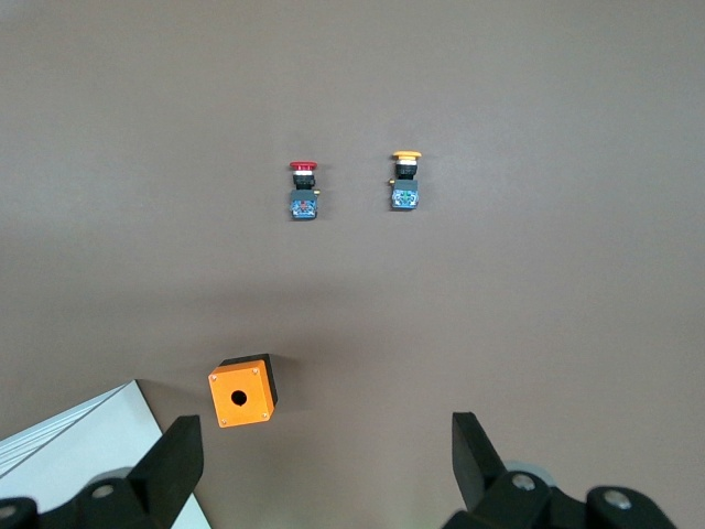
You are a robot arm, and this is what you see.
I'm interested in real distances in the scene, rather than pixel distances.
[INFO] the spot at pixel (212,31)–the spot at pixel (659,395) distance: 84.0 cm
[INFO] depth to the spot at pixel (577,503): 10.4 cm
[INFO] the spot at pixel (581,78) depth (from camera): 58.3 cm
